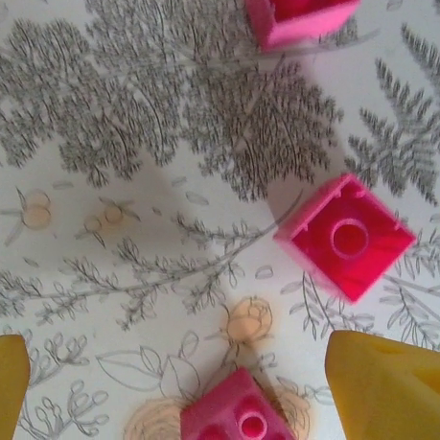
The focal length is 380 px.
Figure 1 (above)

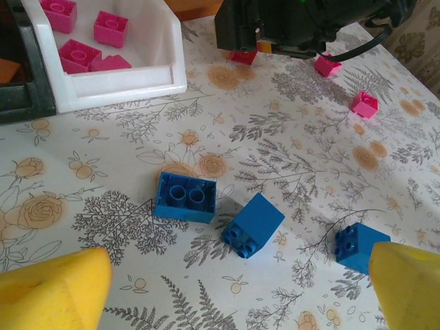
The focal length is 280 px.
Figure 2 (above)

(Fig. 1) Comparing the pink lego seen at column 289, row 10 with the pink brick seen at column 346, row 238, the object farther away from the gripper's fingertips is the pink lego.
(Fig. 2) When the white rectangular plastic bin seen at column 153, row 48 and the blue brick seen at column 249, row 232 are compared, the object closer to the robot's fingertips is the blue brick.
